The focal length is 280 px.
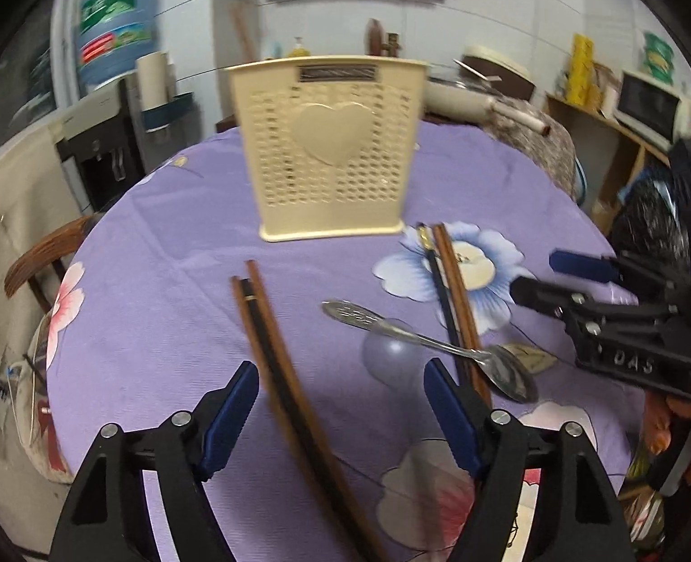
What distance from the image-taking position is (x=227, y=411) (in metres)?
0.075

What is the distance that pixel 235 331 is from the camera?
0.572 feet

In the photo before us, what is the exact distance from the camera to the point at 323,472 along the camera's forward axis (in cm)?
11.3

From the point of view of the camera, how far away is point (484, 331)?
0.174m

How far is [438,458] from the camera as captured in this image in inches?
4.64

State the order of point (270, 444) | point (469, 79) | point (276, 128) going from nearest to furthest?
point (270, 444), point (276, 128), point (469, 79)

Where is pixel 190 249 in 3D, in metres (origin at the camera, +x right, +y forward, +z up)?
(-0.148, 0.235, 0.031)

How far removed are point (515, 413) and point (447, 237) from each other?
0.537ft

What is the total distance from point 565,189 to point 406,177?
2.959 ft

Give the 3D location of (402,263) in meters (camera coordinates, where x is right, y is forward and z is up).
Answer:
(0.046, 0.223, 0.014)

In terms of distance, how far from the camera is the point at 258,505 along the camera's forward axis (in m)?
0.098

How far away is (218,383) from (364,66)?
0.731ft

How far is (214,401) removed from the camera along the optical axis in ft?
0.254

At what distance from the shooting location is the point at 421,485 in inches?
4.24

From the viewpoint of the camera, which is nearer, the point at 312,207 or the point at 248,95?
the point at 248,95

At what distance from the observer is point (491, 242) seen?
0.245m

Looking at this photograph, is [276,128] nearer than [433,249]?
Yes

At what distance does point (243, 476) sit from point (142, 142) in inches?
33.37

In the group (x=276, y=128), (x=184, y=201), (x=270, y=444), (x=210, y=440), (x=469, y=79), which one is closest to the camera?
(x=210, y=440)

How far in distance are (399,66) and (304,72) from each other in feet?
0.208

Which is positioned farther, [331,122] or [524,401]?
[331,122]

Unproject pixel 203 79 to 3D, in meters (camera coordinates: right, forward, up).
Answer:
(-0.448, 0.621, 0.651)

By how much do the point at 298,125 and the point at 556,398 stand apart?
0.844 ft
